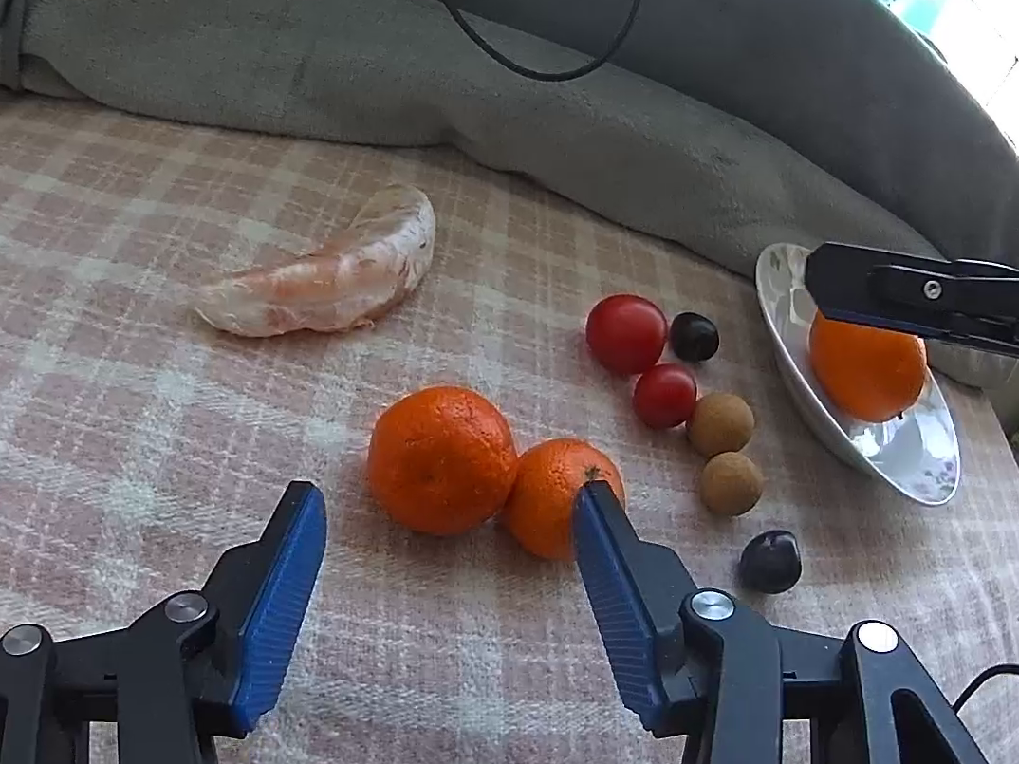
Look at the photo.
Let's figure out how wide the cherry tomato near (627, 326) is.
[a] 0.032 metres
[b] 0.019 metres
[c] 0.097 metres
[d] 0.056 metres
=> a
Taking depth into account, what's the distance between the cherry tomato near (627, 326) and the plate near (912, 451)?
[a] 0.122 metres
[b] 0.217 metres
=> b
